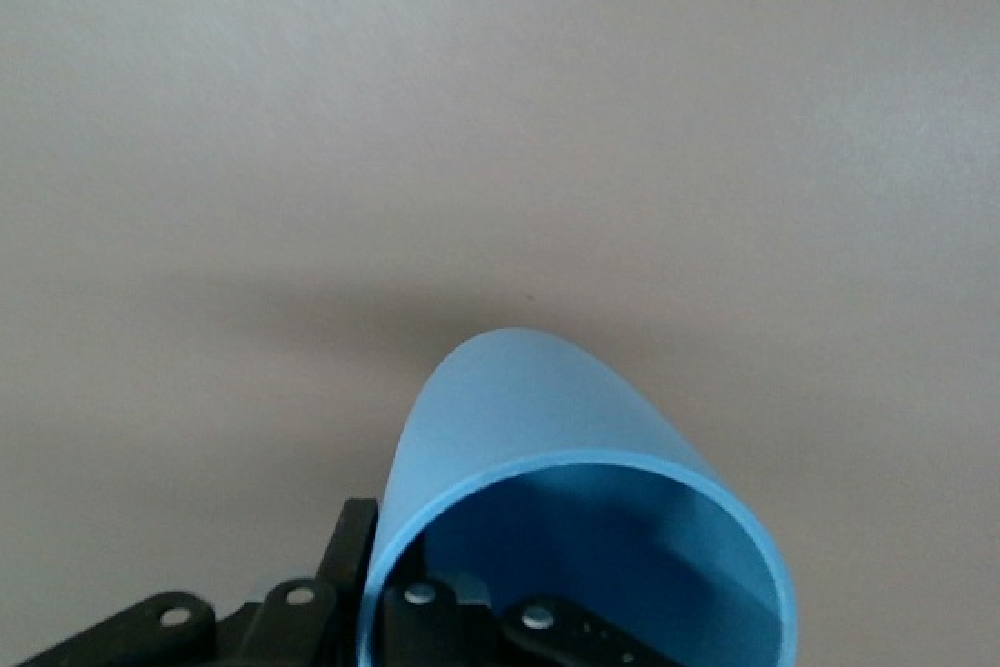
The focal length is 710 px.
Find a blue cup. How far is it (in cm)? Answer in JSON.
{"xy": [662, 558], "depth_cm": 16.9}
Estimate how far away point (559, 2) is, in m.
0.312
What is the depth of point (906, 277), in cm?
34.8
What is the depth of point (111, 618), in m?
0.111
